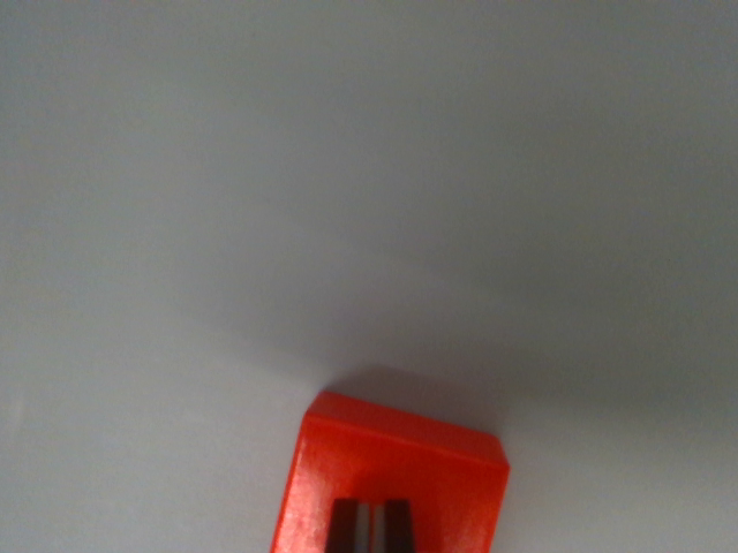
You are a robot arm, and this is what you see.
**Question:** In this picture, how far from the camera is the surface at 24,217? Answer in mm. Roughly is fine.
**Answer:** 171 millimetres

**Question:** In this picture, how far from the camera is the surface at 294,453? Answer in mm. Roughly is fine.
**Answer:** 151 millimetres

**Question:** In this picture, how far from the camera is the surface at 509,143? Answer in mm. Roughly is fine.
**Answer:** 162 millimetres

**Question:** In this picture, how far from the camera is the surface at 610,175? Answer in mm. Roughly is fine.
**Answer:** 161 millimetres

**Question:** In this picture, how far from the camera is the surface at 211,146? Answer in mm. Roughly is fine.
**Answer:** 167 millimetres

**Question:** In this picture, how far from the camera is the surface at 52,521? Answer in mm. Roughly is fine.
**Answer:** 177 millimetres

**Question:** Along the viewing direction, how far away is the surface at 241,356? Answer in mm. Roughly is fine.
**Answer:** 170 millimetres

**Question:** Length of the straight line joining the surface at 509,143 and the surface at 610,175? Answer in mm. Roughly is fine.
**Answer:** 24 millimetres

